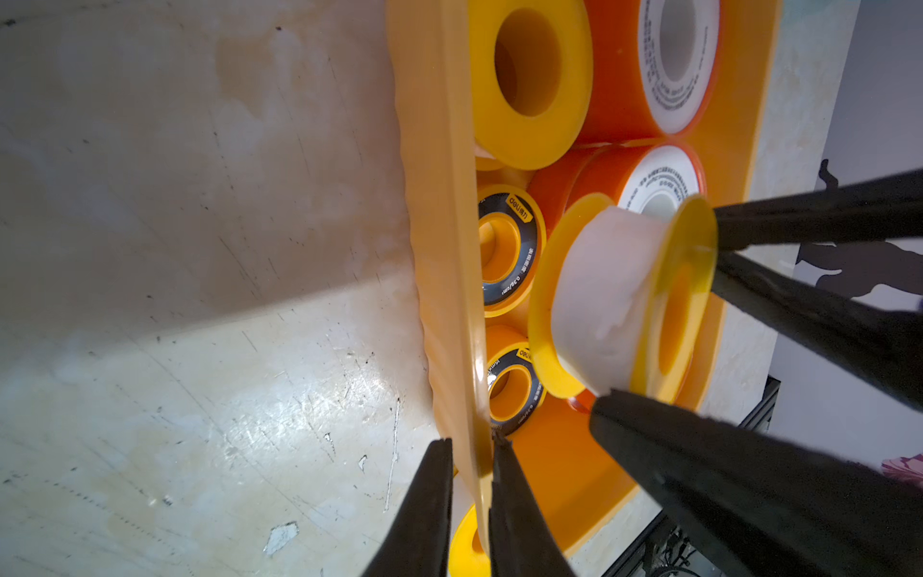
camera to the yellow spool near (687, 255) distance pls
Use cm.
8.5
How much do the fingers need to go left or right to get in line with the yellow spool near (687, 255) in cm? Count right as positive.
5.9
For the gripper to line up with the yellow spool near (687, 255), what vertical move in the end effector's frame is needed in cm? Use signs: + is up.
5.5
